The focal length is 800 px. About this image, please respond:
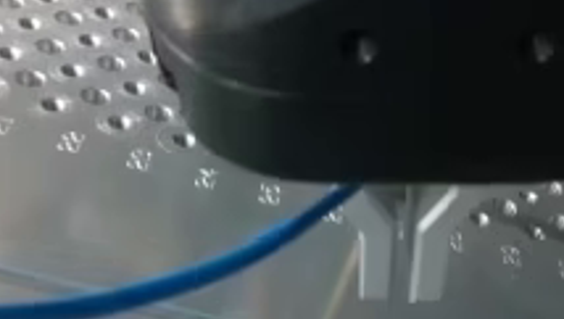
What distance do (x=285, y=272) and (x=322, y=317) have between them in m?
0.02

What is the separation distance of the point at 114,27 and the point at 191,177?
3.17 inches

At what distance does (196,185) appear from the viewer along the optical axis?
0.24 meters

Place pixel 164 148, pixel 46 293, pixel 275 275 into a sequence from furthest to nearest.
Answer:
1. pixel 164 148
2. pixel 275 275
3. pixel 46 293

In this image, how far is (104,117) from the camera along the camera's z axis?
0.25m

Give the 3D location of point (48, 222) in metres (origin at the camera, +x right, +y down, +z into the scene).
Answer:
(-0.061, 0.017, 0.215)

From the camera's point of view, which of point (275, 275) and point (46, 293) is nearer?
point (46, 293)

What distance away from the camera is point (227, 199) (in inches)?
9.40

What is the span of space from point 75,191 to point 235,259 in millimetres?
49

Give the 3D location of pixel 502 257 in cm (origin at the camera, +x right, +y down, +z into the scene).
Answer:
(7.0, 3.1, 24.8)

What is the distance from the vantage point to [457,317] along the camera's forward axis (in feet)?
0.73

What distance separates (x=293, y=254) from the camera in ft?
0.74

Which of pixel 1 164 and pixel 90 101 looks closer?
pixel 1 164

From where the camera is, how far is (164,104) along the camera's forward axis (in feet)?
0.88

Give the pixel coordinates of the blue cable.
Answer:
(101, 301)

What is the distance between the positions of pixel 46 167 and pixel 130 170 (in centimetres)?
2.3

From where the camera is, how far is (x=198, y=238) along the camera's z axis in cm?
22.3

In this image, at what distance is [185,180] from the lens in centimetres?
24.1
